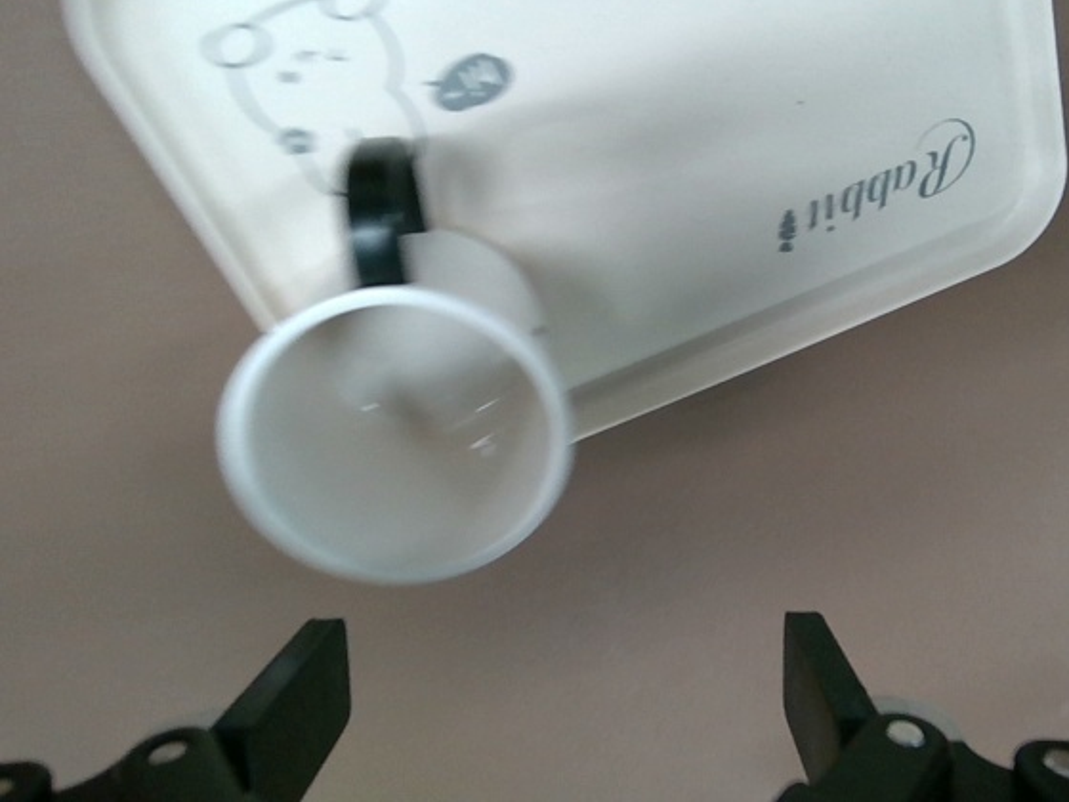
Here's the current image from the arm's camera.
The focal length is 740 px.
(1) In this picture, how far from the camera is the tray (centimeters)?
Solution: Roughly 27.3 cm.
(2) How far is the cup seen at (396,428) located from the tray seen at (749,119) (centimeters)?
Solution: It's about 17.7 cm.
(3) Set the gripper width for the cup: how wide is it (centimeters)?
Solution: 8.8 cm
(4) How far does the camera sit from the cup (centimeters)?
Solution: Approximately 28.3 cm.
